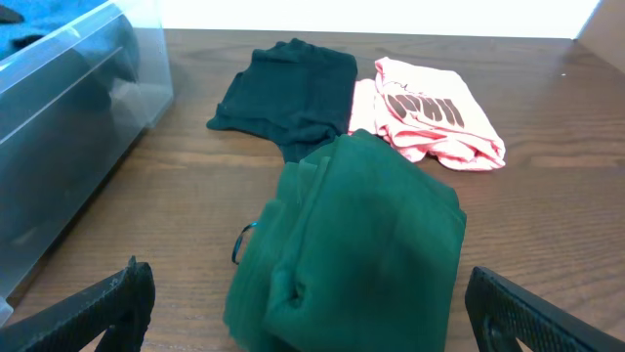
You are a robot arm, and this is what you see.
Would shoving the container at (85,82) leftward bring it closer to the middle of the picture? No.
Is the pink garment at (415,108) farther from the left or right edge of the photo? Left.
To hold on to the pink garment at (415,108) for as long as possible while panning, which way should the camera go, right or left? Right.
